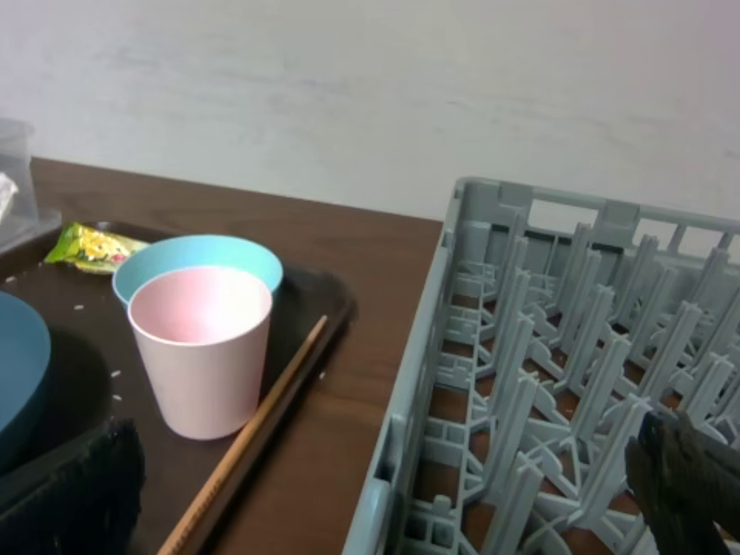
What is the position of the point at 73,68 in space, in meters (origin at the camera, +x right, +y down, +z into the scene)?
(-0.366, -0.258, 0.617)

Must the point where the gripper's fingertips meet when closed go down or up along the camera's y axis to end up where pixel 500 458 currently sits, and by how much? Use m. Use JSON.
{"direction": "down", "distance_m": 0.063}

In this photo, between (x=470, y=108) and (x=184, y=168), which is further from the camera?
(x=184, y=168)

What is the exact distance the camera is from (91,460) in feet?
0.272

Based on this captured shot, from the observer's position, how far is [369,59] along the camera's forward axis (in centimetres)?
54.7

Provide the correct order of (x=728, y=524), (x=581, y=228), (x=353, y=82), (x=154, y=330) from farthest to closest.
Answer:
1. (x=353, y=82)
2. (x=581, y=228)
3. (x=154, y=330)
4. (x=728, y=524)

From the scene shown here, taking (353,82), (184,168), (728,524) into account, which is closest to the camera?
(728,524)

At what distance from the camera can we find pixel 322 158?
61.0 centimetres

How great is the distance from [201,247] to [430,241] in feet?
0.847

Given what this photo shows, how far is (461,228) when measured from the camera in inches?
17.98

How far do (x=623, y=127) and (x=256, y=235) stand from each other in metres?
0.411

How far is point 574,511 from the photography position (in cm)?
26.4

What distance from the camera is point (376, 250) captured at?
53.2cm

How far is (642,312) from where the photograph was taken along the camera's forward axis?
38.1 centimetres

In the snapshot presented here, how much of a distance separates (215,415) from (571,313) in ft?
0.904

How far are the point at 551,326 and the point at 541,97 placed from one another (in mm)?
262

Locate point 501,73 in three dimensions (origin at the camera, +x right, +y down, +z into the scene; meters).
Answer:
(0.141, -0.218, 0.528)

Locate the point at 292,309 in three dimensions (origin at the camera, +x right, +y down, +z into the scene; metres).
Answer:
(-0.064, 0.026, 0.416)

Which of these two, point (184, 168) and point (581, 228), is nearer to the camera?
point (581, 228)

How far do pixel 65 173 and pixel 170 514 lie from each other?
1.806 feet

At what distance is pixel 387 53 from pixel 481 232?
0.741ft

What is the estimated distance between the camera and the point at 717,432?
12.80 inches

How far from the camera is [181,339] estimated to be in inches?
11.89

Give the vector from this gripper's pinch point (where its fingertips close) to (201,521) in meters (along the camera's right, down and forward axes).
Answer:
(-0.084, 0.086, 0.152)

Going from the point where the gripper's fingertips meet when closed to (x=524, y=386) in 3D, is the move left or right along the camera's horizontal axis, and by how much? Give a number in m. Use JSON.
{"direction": "right", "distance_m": 0.074}

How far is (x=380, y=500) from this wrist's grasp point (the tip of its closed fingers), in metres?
0.078

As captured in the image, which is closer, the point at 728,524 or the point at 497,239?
the point at 728,524
